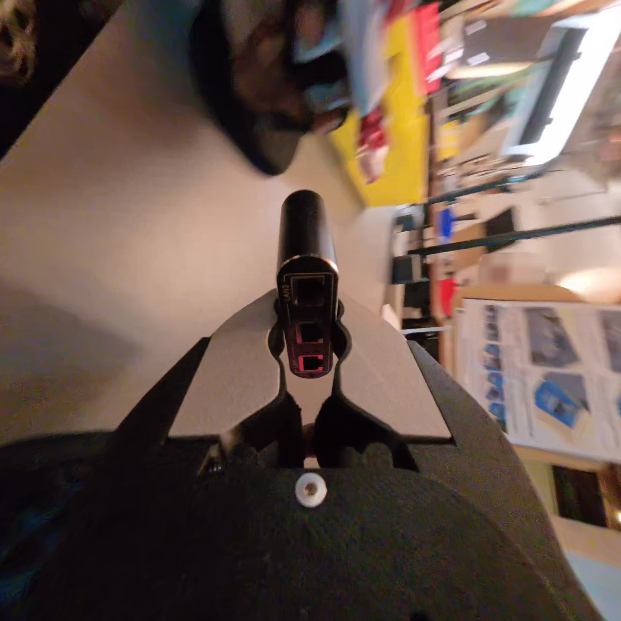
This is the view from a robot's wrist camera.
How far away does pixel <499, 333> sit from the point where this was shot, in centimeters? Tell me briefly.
Roughly 53.5 centimetres.
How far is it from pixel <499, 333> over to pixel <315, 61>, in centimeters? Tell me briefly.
roughly 57.4 centimetres
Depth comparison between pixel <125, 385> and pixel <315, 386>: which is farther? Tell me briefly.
It would be pixel <315, 386>.
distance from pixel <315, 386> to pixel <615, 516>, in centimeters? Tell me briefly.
About 743.1 centimetres, straight-line.
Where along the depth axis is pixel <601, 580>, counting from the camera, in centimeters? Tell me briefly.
Looks like 284.3 centimetres.
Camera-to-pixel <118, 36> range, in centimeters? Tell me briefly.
Close to 15.5 centimetres.
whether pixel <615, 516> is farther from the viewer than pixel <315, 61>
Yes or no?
Yes
